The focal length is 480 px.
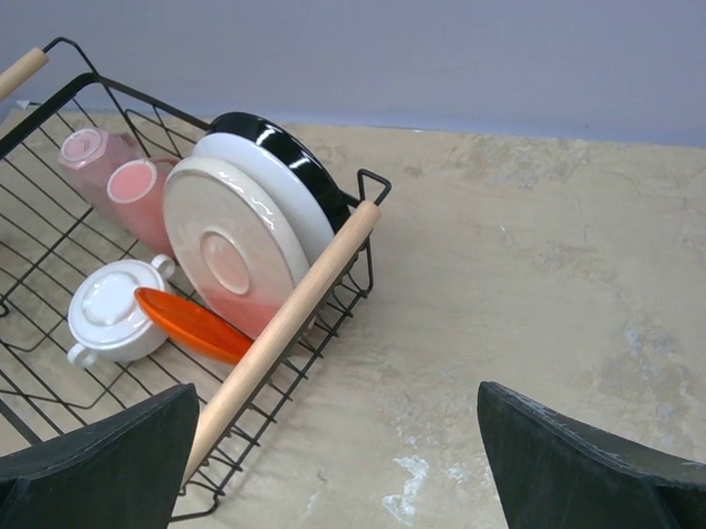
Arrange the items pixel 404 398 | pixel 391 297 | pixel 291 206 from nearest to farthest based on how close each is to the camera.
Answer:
1. pixel 291 206
2. pixel 404 398
3. pixel 391 297

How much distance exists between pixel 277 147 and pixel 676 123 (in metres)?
0.468

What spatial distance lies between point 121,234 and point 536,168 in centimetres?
53.7

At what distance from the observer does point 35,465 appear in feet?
0.245

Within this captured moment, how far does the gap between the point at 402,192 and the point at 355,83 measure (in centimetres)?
15.9

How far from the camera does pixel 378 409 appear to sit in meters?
0.480

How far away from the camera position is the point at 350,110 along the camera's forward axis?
2.181 feet

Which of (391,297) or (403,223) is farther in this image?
(403,223)

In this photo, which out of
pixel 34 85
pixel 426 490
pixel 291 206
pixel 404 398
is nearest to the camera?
pixel 291 206

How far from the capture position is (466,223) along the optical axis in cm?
56.9

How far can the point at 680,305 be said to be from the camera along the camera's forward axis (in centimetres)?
48.7

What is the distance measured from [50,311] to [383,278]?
420mm

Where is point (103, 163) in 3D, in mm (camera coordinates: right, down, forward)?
(-279, -112, 525)

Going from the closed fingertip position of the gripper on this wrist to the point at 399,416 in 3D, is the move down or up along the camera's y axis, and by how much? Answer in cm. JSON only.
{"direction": "down", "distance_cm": 11.3}

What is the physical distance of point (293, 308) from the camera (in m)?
0.327

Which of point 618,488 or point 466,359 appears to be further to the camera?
point 466,359

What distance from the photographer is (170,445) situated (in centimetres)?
11.8

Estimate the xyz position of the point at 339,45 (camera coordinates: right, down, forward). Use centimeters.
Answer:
(-1.7, -26.8, 58.6)

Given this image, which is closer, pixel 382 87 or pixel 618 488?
pixel 618 488

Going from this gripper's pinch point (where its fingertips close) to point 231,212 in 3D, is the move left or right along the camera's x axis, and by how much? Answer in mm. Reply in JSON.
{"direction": "left", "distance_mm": 102}

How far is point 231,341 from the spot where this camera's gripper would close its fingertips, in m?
0.308

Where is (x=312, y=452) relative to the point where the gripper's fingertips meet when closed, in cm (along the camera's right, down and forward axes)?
(-3.4, 14.8, 32.3)

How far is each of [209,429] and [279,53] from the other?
49.4 cm

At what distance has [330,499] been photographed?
446mm

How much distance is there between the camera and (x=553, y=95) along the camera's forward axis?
0.570 metres

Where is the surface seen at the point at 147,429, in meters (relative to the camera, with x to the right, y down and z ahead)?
(-0.046, 0.037, 0.105)

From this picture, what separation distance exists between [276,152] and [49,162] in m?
0.516
